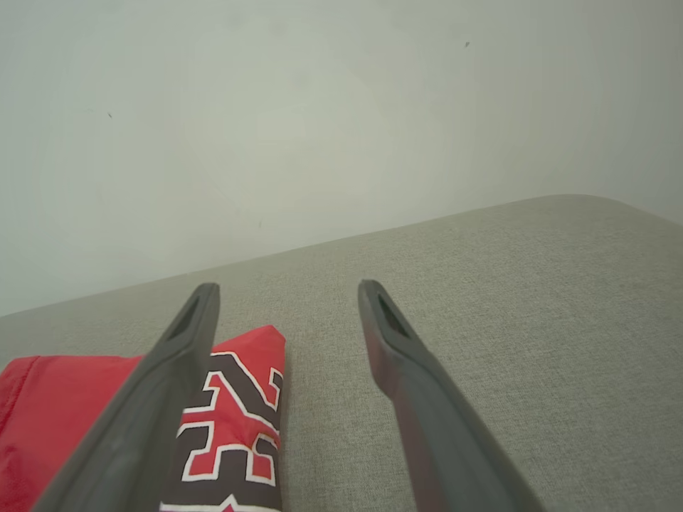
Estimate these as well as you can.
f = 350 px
Question: Report the depth value at the point at <547, 412>. Use inches. No need to be exact.
Answer: 8 inches

Question: What is the Euclidean distance between the point at <346, 353> and the point at <55, 91>? Use inches. No need to be exact.
Answer: 26 inches

Question: Tell me the distance from the viewpoint to the point at <465, 248>. Use inches. No need to be exact.
Answer: 15 inches

Question: Let me know the depth of the point at <147, 156>. Use inches. No need to be exact.
Answer: 23 inches

Question: Tell which is farther away: the point at <346, 353> or the point at <55, 91>.
Answer: the point at <55, 91>

Question: What's the distance to the point at <545, 350> from the camera position? Use inches. No need to be exact.
Answer: 9 inches

